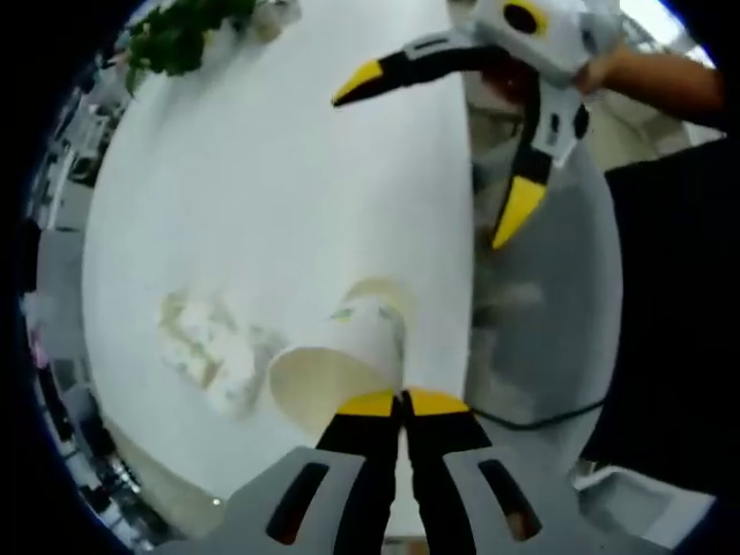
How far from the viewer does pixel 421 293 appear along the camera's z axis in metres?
0.308

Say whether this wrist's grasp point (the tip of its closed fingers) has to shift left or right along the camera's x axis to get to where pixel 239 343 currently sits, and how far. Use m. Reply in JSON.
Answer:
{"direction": "left", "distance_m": 0.165}

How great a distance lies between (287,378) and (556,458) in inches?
11.48

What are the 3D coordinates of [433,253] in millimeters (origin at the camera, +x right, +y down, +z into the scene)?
(47, -39, 309)

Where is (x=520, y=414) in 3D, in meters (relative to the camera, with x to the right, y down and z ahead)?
(0.153, 0.158, 0.242)

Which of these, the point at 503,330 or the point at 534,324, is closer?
the point at 534,324

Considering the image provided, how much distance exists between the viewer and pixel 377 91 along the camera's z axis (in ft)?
0.462

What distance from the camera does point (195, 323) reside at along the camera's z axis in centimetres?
23.9

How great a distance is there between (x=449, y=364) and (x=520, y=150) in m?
0.267

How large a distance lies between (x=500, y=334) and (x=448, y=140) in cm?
28.1

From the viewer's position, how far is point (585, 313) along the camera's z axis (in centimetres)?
20.0

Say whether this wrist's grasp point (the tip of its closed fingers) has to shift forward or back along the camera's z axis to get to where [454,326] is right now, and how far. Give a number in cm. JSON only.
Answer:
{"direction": "forward", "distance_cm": 18.6}

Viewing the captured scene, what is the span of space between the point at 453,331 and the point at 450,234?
12.6cm

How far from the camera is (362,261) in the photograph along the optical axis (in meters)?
0.306

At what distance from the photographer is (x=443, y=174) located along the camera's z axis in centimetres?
30.9

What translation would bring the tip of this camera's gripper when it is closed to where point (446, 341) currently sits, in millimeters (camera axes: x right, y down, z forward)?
(69, 24, 185)

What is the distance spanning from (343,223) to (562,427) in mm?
362

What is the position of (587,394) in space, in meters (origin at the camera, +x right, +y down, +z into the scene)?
(0.200, 0.115, 0.179)

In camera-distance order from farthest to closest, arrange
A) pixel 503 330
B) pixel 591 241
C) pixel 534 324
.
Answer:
pixel 503 330 → pixel 534 324 → pixel 591 241

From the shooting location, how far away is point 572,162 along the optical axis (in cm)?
19.9

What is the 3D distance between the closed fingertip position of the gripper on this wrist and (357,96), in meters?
0.192

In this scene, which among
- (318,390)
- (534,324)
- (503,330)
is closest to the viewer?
(318,390)

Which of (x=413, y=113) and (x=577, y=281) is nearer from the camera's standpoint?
(x=577, y=281)

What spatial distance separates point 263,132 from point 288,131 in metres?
0.050

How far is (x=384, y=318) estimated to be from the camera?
14.8cm

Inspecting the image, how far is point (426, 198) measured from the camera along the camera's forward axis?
0.308 m

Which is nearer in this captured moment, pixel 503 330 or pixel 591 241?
pixel 591 241
